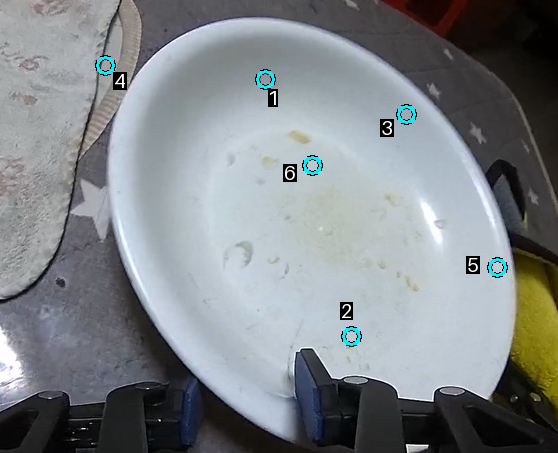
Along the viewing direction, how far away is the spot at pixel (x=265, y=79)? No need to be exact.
26cm
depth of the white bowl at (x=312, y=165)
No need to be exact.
28cm
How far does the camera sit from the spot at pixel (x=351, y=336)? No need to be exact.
23cm
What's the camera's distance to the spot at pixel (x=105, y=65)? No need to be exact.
25cm
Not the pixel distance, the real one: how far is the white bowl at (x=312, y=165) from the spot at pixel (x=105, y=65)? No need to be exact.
15cm
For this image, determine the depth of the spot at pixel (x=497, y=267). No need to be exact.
26cm
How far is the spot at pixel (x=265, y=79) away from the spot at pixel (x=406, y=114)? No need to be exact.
10cm
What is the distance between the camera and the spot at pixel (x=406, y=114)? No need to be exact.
29cm
